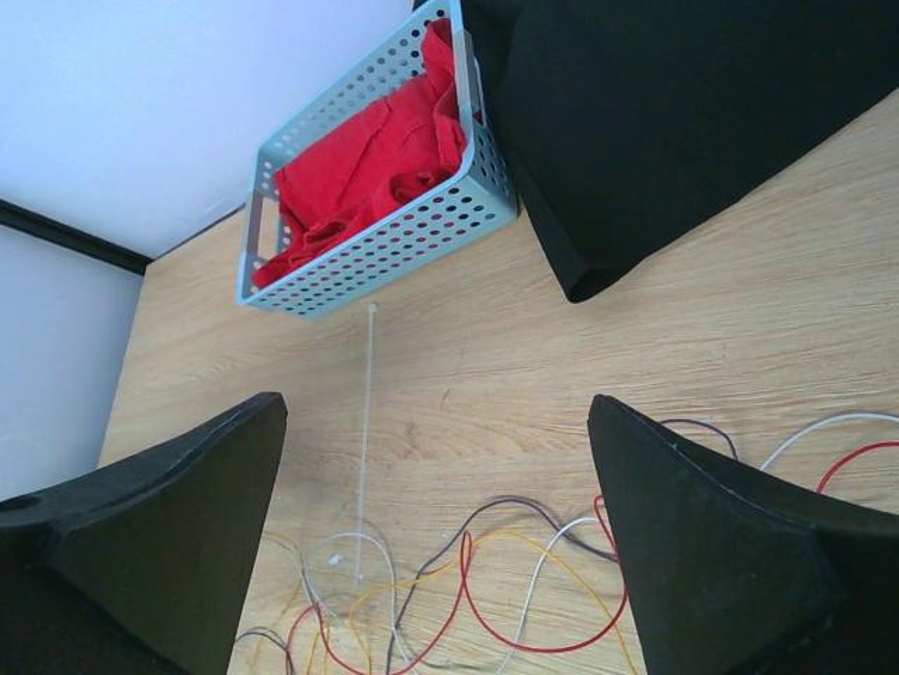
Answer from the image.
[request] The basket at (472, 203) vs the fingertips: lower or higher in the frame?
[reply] higher
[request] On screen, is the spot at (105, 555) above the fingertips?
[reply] no
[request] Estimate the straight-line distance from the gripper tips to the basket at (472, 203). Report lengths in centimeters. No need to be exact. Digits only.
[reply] 29
